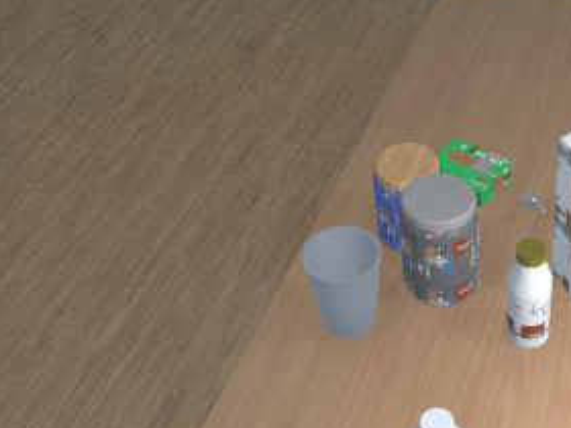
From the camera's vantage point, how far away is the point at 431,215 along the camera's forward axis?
1.110 metres

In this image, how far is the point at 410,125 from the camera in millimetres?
1425

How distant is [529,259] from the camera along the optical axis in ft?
3.446

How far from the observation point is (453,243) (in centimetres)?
111.7

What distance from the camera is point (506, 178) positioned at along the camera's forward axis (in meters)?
1.316

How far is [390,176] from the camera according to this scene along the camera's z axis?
118.7cm

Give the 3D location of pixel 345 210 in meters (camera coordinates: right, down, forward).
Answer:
(0.076, -0.004, 1.320)

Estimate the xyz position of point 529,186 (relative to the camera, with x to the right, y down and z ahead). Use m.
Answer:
(0.308, -0.034, 1.310)

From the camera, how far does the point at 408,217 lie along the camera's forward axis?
1119mm

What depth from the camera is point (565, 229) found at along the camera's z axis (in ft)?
3.695

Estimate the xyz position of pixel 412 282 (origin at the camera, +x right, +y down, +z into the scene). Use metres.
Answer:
(0.143, 0.076, 1.180)

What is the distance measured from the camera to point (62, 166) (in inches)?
97.53
